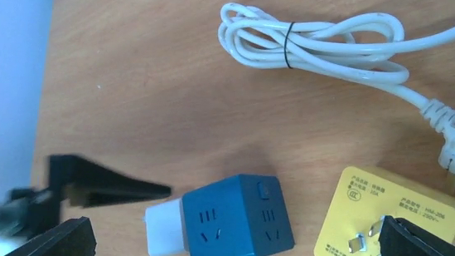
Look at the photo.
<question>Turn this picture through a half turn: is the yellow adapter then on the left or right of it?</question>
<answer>left</answer>
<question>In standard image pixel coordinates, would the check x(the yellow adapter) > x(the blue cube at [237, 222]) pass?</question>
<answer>yes</answer>
